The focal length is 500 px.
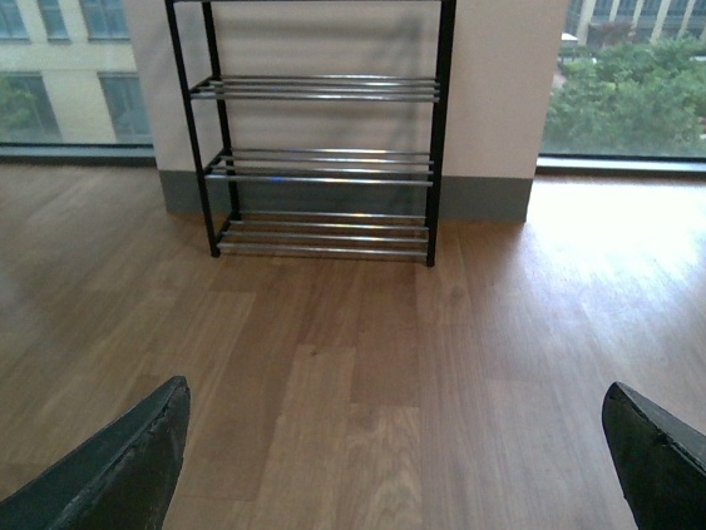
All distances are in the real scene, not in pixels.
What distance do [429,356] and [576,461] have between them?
270mm

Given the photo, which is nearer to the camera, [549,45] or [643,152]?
[549,45]

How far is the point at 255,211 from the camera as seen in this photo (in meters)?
1.329

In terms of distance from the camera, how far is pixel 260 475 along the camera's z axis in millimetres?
640

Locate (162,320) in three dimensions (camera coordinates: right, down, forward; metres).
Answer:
(-0.350, 0.102, 0.915)

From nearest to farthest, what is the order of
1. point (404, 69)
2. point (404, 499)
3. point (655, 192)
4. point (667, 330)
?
1. point (404, 499)
2. point (667, 330)
3. point (404, 69)
4. point (655, 192)

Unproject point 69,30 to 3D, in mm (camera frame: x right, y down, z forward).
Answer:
(-822, -681, 1465)

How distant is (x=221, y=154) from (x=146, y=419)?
4.109 feet

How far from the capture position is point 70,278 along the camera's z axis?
3.395ft

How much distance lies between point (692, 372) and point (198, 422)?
2.558ft

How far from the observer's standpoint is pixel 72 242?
1.170m

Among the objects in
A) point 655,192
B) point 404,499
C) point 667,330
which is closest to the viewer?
point 404,499

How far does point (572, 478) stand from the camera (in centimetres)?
62.9

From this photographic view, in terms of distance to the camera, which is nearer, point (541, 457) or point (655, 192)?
point (541, 457)

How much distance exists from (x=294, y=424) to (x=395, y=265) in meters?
0.473

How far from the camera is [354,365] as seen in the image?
0.813 m

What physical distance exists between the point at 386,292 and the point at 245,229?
43.0 cm

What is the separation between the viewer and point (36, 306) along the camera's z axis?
953 millimetres

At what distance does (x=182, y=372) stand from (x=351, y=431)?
29.8 centimetres

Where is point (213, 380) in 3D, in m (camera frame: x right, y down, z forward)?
(-0.221, 0.183, 0.787)

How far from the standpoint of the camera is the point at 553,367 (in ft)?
2.637

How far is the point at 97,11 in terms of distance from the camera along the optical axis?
143.0cm

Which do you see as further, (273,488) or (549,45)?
(549,45)
